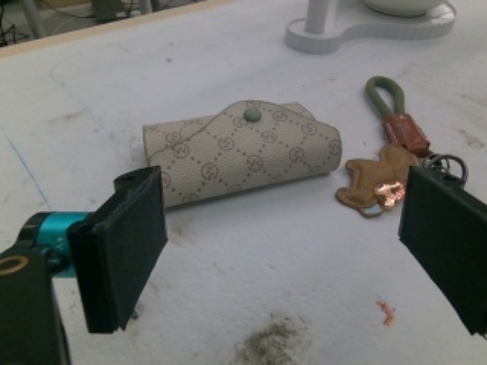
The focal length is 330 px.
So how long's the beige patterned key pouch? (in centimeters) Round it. 10
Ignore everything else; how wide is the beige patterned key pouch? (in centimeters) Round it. 5
